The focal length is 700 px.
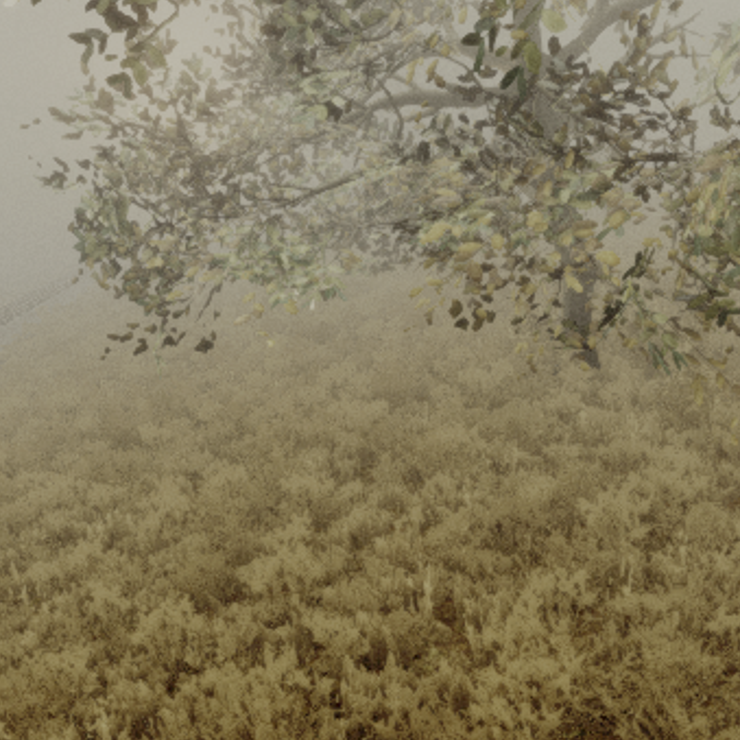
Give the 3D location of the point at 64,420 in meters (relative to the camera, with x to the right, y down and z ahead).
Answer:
(-5.40, 0.89, 11.59)

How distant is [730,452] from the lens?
7.41m

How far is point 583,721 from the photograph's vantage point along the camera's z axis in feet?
15.4

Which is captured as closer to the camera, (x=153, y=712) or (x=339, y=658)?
(x=153, y=712)

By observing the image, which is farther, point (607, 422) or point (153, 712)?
point (607, 422)

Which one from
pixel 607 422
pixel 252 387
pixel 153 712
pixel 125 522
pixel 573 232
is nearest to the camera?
pixel 153 712

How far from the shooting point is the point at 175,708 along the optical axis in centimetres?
478

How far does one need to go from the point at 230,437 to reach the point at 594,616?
247 inches

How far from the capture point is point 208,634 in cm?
563

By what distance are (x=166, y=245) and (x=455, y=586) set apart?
558cm

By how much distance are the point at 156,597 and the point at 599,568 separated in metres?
3.96

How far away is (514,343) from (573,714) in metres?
8.00

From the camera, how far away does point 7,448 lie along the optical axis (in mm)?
10532

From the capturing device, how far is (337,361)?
1351cm

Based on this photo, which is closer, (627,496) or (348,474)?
(627,496)

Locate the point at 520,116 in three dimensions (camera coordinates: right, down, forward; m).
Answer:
(1.16, -2.03, 5.94)

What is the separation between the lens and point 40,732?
15.1 ft

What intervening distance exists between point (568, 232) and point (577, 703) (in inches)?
148

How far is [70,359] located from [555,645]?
1668cm

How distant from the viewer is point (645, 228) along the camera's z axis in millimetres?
22093

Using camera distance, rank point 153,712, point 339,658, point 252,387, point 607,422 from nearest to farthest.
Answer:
point 153,712 < point 339,658 < point 607,422 < point 252,387

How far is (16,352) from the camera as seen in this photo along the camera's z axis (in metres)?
21.0

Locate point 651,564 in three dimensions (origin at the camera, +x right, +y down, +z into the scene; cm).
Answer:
(223, 159, 609)
